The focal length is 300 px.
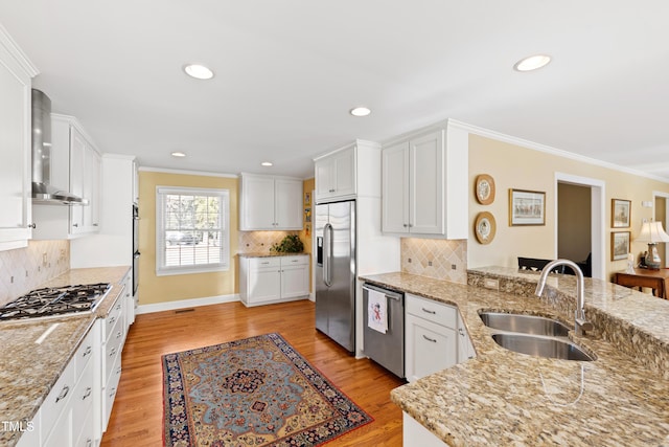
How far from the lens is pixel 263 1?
1212 mm

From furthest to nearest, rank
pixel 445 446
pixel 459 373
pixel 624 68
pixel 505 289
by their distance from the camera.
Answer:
pixel 505 289 → pixel 624 68 → pixel 459 373 → pixel 445 446

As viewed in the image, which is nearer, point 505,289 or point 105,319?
point 105,319

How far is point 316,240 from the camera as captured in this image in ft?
13.2

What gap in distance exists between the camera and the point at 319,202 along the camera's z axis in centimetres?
398

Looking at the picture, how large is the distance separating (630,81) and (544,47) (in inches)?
34.8

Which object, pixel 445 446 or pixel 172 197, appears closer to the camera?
pixel 445 446

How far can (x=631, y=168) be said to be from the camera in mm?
4801

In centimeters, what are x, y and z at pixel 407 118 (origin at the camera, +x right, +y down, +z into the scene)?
(62, -89, 257)

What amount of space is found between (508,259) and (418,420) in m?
2.77

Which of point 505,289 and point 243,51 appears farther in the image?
point 505,289

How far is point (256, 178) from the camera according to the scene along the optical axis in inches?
218

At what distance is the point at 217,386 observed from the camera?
271 centimetres

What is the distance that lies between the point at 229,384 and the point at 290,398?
2.03ft

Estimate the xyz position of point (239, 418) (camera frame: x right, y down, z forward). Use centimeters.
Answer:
(-71, 147, 228)

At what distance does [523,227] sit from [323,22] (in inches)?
118

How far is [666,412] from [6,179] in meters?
2.78

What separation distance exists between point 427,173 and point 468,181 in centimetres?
41

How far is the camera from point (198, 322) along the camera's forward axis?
4.44 metres

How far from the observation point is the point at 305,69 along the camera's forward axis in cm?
175

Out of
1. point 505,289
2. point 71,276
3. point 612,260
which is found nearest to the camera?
point 505,289

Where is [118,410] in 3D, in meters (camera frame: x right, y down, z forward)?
(-1.70, 1.47, 2.38)

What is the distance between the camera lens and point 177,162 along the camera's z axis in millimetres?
4535
